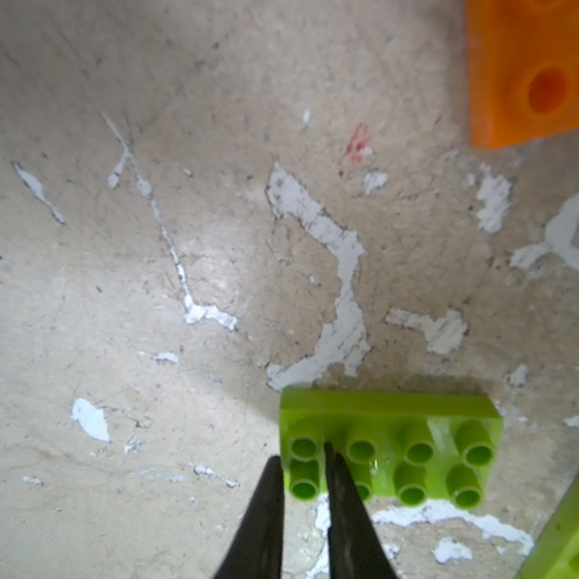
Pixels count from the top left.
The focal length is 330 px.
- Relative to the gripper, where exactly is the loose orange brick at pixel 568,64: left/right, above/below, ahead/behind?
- Right 1.9 inches; up 3.8 inches; forward 0.3 inches
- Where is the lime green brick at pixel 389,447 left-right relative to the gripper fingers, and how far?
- Right 1.0 inches
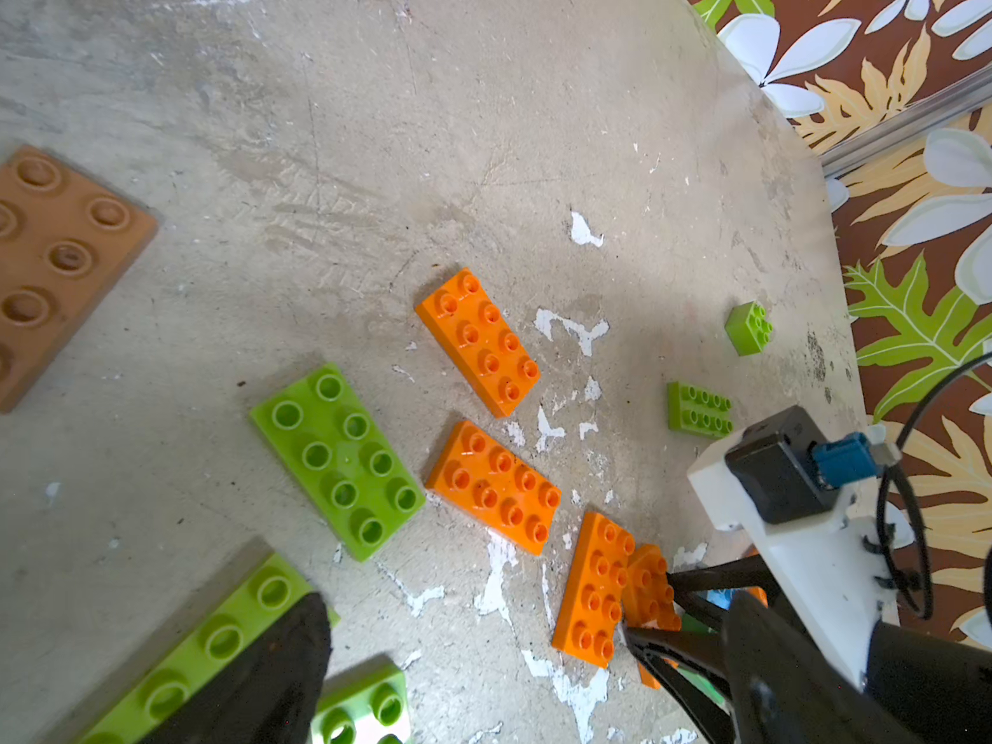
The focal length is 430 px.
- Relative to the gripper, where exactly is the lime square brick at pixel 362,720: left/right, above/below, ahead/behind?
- Left 2.3 inches; down 3.0 inches; forward 0.7 inches
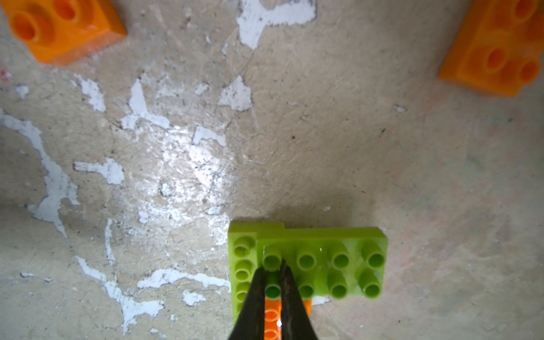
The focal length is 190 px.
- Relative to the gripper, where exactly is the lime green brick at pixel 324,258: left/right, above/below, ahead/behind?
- Right 1.0 inches; up 0.4 inches; forward 0.1 inches
